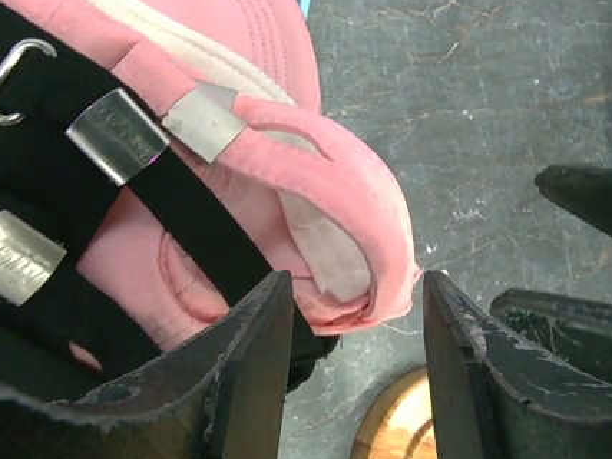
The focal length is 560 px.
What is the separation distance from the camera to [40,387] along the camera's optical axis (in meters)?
0.163

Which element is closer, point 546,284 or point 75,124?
point 75,124

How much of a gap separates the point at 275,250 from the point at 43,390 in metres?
0.076

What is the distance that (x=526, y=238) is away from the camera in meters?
0.509

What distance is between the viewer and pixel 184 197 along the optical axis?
0.166 meters

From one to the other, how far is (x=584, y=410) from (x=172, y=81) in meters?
0.146

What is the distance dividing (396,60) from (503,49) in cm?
13.5

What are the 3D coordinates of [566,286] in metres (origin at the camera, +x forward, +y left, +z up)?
(0.534, -0.260, -0.057)

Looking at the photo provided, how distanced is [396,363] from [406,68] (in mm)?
236

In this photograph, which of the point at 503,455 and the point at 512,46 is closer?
the point at 503,455

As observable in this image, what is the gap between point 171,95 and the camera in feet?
0.552

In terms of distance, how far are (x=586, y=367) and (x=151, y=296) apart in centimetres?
13.2

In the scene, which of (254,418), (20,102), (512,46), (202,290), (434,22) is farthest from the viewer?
(512,46)

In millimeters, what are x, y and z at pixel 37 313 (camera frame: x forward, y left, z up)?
(160, 72, -23)

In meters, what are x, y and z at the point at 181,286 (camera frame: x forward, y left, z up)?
(0.172, 0.037, -0.017)

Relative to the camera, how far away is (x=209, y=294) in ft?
0.567

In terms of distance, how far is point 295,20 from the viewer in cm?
29.0

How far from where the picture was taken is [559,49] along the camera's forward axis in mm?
551

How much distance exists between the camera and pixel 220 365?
0.286 feet

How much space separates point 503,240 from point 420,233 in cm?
9.9

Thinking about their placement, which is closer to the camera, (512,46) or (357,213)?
(357,213)

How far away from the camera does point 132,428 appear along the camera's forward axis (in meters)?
0.048

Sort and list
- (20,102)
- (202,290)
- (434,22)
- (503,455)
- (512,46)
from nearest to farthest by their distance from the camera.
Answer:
1. (503,455)
2. (20,102)
3. (202,290)
4. (434,22)
5. (512,46)
